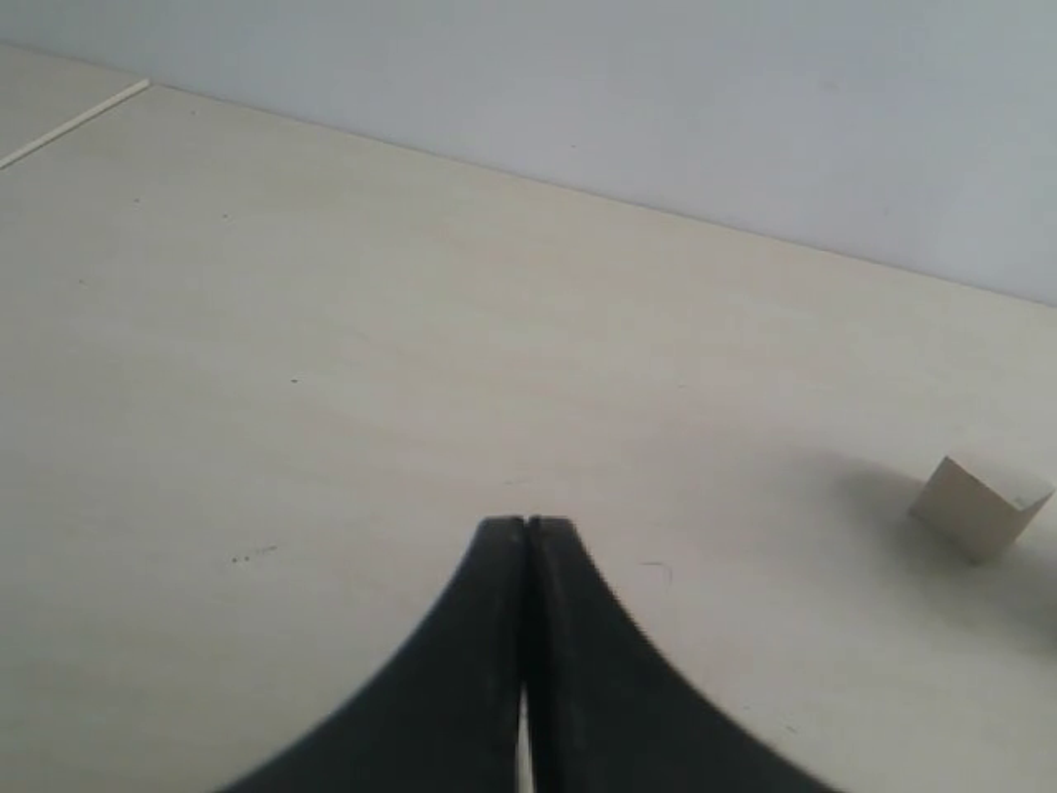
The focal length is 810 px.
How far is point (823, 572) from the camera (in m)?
0.377
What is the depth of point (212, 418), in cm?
38.3
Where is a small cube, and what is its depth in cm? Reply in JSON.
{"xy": [983, 504], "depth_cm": 39.3}
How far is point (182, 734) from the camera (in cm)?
26.7
